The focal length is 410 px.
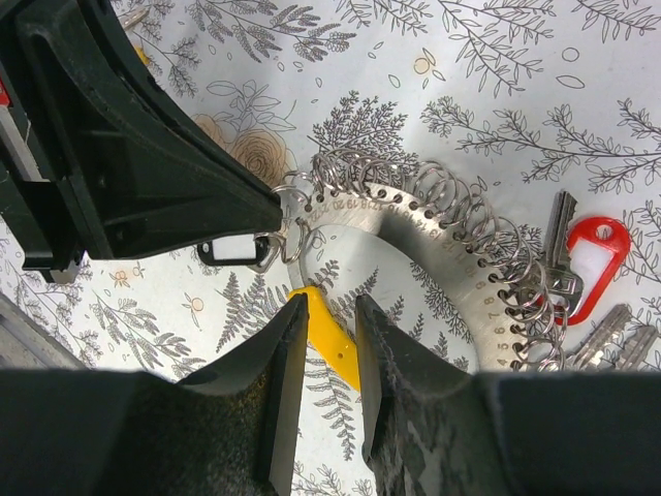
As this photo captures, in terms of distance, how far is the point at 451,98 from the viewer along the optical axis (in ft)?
0.610

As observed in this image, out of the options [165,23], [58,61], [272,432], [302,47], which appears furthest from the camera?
[165,23]

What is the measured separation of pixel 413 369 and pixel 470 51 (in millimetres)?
160

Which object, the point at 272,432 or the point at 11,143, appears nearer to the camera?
the point at 272,432

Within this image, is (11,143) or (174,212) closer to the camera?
(11,143)

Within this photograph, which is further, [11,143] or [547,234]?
[547,234]

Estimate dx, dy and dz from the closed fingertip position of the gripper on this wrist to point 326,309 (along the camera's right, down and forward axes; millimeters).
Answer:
(-3, 11, 62)

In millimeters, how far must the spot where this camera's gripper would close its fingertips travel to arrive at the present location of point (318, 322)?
64

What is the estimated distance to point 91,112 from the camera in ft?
0.457

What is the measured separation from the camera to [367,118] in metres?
0.201

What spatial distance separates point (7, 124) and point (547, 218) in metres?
0.199

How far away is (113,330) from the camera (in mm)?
270

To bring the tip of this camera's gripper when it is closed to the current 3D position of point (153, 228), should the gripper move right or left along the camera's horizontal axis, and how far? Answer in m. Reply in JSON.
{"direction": "left", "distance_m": 0.083}

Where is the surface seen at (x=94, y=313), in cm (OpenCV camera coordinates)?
(-16.5, 4.2, 27.6)

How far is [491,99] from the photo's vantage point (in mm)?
180

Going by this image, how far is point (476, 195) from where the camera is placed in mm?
184

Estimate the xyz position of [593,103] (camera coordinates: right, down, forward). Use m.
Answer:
(0.107, -0.062, 0.166)

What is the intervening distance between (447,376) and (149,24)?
0.898 feet

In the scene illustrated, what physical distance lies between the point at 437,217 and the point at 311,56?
10.7cm

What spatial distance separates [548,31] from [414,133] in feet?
0.226

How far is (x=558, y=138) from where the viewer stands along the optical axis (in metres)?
0.171

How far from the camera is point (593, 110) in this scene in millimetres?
166

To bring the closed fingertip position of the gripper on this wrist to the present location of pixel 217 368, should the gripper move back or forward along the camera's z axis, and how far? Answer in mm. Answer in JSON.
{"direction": "back", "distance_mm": 68}

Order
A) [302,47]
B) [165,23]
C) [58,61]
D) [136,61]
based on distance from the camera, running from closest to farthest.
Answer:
[58,61]
[136,61]
[302,47]
[165,23]

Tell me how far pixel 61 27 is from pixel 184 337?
0.178 meters

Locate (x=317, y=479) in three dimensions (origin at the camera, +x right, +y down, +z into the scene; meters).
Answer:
(-0.009, 0.125, 0.220)

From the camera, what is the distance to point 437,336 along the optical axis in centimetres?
19.3
